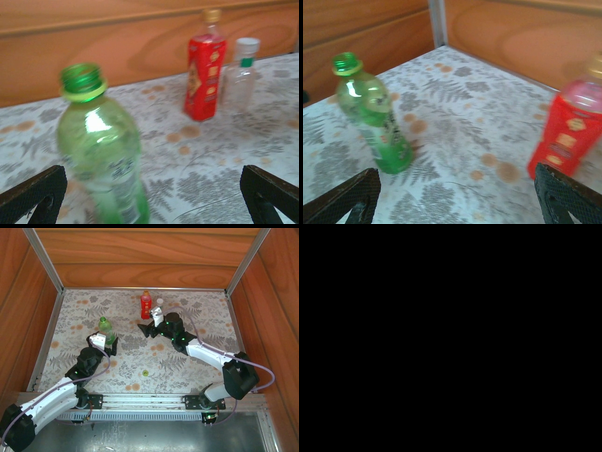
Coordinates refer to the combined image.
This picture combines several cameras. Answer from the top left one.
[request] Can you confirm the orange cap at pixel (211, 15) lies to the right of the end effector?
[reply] yes
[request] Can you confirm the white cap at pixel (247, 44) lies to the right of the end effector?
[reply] yes
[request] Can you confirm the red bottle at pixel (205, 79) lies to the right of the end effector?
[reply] yes
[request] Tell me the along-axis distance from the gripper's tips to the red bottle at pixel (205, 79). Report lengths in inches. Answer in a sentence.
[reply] The approach-axis offset between the TCP and the red bottle at pixel (205, 79) is 10.6 inches.
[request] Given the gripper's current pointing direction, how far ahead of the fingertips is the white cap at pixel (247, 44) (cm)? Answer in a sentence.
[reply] Measured along the approach axis, the fingertips are short of the white cap at pixel (247, 44) by 28.1 centimetres.
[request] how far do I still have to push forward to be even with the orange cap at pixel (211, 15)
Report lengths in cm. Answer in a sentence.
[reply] The approach-axis offset between the TCP and the orange cap at pixel (211, 15) is 26.6 centimetres.
